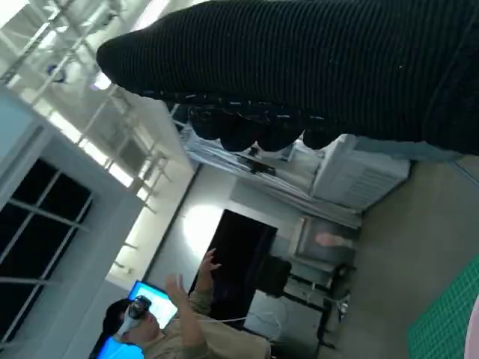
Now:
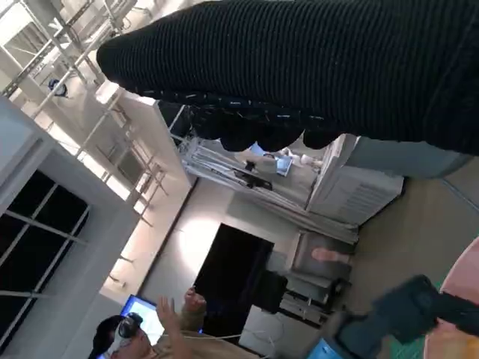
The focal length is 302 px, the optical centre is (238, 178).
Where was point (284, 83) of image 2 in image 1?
on the gripper
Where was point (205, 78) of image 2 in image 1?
on the gripper
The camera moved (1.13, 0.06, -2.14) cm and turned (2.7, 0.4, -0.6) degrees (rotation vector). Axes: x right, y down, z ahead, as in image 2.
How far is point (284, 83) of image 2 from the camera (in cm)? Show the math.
Match in image 1: it moves with the camera, so can't triangulate
Depth ≈ 7.0 cm
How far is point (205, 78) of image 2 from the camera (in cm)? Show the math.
Match in image 1: it moves with the camera, so can't triangulate
Depth ≈ 7.5 cm
